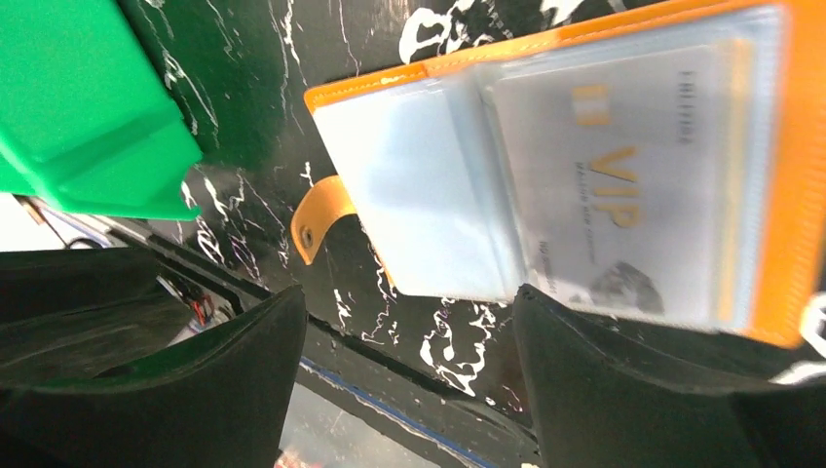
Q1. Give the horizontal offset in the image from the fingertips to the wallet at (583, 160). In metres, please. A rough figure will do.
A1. 0.05m right.

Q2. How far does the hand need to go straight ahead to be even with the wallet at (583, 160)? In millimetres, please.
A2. 13mm.

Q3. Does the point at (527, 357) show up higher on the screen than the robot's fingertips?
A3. No.

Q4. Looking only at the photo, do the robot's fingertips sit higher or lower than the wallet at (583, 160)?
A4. Lower.

